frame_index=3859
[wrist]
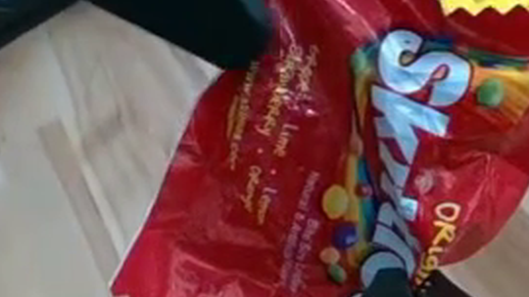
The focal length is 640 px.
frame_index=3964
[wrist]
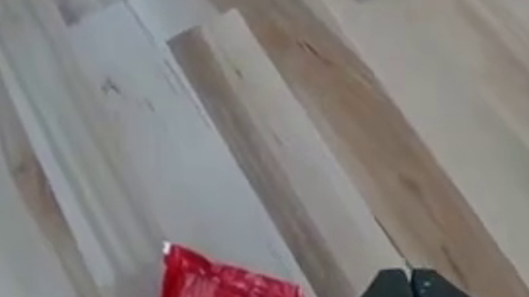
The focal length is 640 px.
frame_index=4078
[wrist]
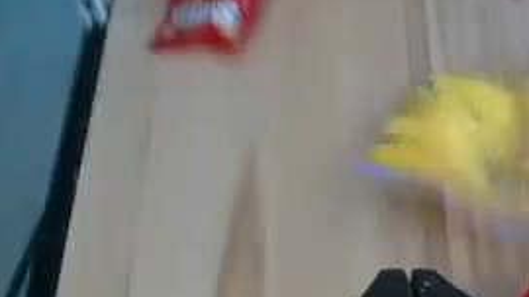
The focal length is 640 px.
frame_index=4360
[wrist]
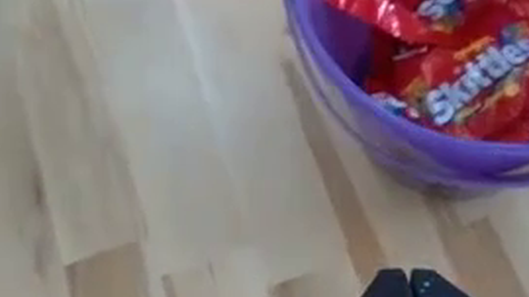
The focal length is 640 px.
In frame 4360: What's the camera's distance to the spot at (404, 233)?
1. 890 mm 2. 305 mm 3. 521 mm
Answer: 2. 305 mm
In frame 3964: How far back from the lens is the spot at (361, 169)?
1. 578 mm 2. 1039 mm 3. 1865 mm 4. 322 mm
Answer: 4. 322 mm
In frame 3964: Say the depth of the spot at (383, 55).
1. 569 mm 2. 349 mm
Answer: 2. 349 mm
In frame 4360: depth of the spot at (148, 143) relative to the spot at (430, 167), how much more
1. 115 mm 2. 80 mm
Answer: 1. 115 mm
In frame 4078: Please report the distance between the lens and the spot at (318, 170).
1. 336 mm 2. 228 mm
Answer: 1. 336 mm
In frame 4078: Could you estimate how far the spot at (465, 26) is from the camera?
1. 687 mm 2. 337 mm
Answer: 2. 337 mm
